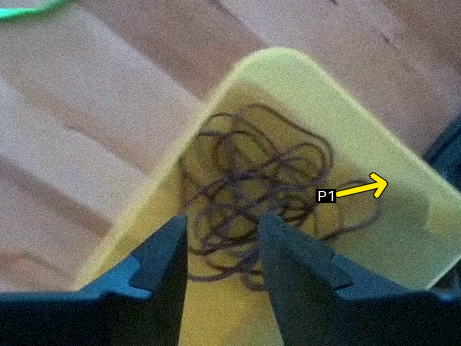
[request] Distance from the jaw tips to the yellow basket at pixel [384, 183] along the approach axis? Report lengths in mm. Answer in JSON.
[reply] {"estimate_mm": 62}
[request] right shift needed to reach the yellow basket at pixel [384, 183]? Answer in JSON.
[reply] {"estimate": true}
